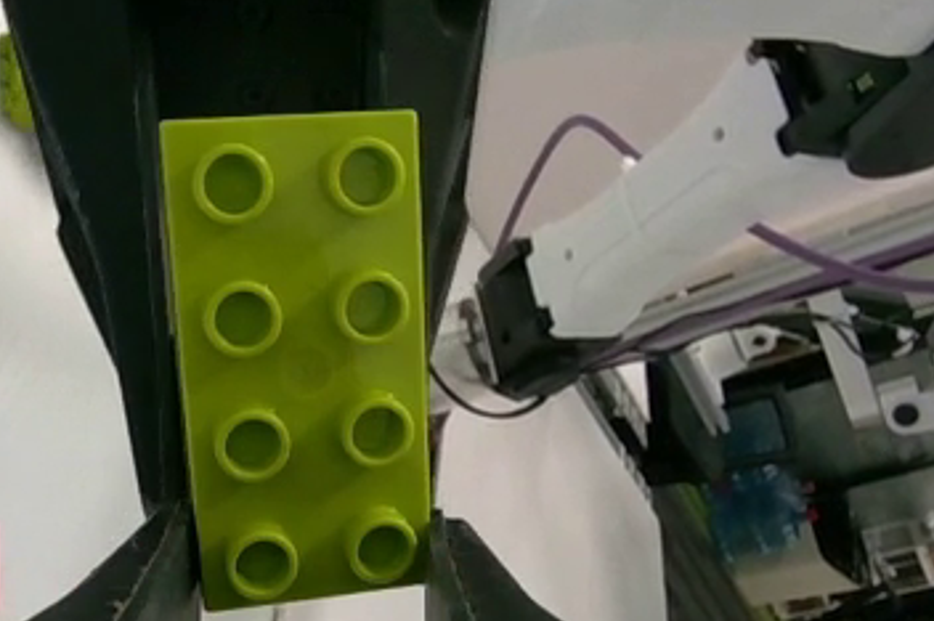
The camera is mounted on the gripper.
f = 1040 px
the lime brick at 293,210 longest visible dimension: 6.1cm
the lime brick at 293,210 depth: 12.8cm
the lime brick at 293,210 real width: 3.1cm
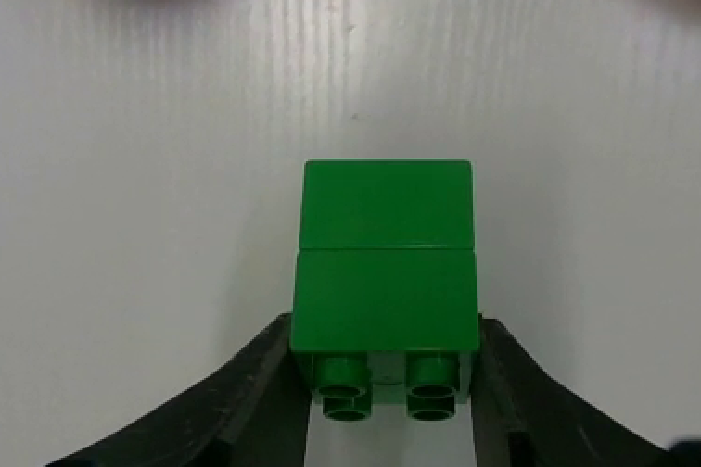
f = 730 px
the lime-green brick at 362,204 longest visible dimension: 3.1cm
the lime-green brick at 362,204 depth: 13.2cm
